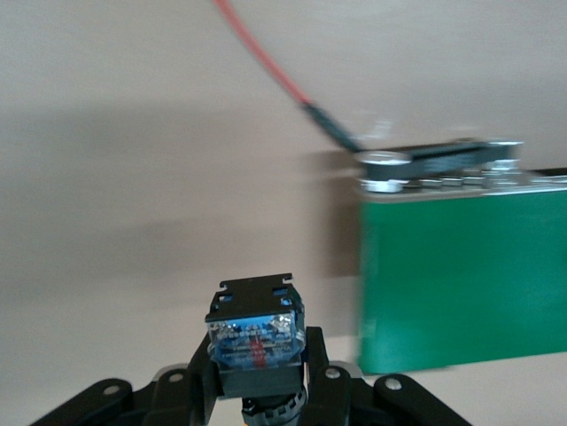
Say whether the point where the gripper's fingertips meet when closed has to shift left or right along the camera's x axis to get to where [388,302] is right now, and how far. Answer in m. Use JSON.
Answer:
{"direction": "right", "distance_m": 0.085}

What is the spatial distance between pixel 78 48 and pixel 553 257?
0.36 metres

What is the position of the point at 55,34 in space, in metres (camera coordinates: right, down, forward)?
(-0.148, -0.117, 0.219)

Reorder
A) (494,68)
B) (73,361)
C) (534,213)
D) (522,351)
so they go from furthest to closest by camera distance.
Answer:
(73,361) → (522,351) → (494,68) → (534,213)

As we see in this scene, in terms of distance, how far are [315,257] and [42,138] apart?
229mm

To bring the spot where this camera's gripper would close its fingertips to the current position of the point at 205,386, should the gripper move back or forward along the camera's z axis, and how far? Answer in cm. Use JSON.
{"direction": "back", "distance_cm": 3.9}

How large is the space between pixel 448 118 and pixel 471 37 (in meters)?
0.06

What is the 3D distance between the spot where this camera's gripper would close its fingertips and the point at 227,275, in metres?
0.15

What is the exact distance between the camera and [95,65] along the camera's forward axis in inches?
8.98

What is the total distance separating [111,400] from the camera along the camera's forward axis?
4.04 inches

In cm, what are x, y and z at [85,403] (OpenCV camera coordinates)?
(-6.0, 5.5, 10.1)

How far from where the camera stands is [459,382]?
0.40 m

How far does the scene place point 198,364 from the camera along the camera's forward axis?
5.00 inches

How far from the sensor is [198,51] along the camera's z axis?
23.2 centimetres

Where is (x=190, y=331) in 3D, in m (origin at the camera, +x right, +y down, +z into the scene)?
(-0.091, 0.108, 0.323)

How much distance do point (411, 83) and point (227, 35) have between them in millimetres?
138

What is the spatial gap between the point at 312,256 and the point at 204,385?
19.1 centimetres

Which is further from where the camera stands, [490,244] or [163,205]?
[163,205]

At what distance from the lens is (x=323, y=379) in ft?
0.37

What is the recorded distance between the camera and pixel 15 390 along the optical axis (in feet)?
1.07

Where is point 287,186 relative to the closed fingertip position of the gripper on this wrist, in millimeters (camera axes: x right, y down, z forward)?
(11, -86, 113)

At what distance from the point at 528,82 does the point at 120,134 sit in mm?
313

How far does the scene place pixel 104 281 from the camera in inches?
11.53

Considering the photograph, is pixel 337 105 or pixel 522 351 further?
pixel 522 351

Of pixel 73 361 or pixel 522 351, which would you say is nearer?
pixel 522 351

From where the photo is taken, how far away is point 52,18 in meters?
0.21

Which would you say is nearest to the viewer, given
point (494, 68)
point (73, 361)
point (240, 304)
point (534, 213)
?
point (240, 304)
